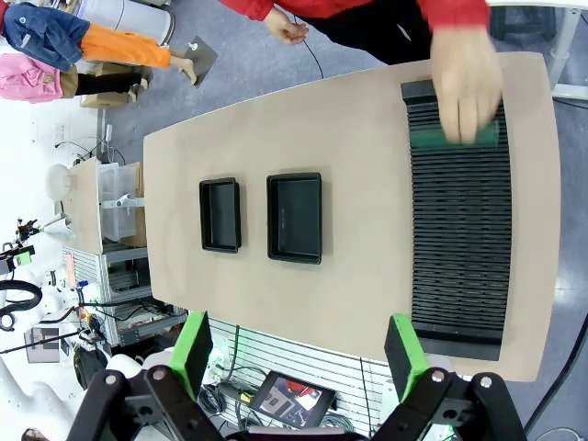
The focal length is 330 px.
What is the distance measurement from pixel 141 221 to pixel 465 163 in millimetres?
2111

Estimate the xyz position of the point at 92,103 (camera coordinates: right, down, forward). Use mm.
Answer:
(-1982, -1245, 2656)

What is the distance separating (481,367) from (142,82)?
315.2 centimetres

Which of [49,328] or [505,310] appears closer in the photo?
[505,310]

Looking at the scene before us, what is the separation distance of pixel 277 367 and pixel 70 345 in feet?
7.786

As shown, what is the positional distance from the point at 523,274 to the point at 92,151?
3.920m

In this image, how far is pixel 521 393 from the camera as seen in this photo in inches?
45.29

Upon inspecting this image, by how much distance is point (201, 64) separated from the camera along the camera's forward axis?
83.44 inches

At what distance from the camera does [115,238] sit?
6.726 feet

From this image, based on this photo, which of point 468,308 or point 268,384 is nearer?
point 468,308

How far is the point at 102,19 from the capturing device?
1772 millimetres

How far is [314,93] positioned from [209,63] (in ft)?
5.789

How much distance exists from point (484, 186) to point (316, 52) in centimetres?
144.2

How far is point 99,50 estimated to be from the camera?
5.583 feet

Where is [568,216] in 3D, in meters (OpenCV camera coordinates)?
(1.128, -0.053, 1.007)

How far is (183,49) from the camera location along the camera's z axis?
2.235 m

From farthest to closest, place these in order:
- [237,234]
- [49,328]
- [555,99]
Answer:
[49,328]
[555,99]
[237,234]

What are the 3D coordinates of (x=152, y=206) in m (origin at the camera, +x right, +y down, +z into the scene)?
(-0.494, -0.081, 1.079)

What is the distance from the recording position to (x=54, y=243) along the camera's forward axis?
265.1cm

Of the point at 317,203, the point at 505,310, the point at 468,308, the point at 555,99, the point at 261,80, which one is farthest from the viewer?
the point at 261,80

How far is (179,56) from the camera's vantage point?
7.408 feet

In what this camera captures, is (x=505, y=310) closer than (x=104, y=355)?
Yes

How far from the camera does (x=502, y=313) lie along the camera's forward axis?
473 mm
